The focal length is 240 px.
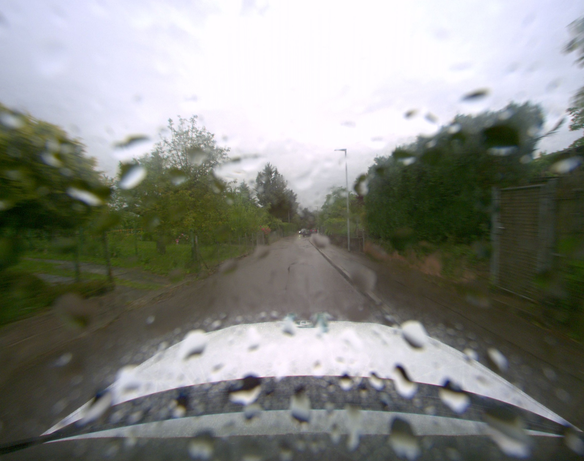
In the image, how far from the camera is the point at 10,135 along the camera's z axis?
265 centimetres

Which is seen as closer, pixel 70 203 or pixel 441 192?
pixel 70 203

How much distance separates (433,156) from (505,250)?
7.09ft

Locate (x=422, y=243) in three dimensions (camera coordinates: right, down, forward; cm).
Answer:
(340, 34, 604)

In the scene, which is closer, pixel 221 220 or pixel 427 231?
pixel 427 231

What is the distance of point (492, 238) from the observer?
4.07m

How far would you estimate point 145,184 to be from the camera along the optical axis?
9324mm

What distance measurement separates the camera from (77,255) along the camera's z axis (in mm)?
4312

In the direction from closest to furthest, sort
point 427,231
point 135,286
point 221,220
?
point 427,231 → point 135,286 → point 221,220

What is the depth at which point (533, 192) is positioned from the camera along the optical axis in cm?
334

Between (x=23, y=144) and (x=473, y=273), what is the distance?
6728 millimetres

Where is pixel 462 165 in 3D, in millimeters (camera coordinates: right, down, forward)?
(3129, -1179, 4245)

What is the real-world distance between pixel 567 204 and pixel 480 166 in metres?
1.46

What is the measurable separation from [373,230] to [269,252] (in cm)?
960

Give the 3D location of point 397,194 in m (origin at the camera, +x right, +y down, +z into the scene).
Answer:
(2.97, -0.99, 6.57)

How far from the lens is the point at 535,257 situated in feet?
10.9

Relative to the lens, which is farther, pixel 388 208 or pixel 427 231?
pixel 388 208

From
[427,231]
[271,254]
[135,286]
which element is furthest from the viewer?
[271,254]

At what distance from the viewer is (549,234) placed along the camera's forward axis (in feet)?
10.2

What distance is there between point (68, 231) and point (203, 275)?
4.34m

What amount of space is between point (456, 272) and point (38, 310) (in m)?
6.83

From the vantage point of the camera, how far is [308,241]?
96.8 ft

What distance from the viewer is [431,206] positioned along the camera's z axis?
526 centimetres
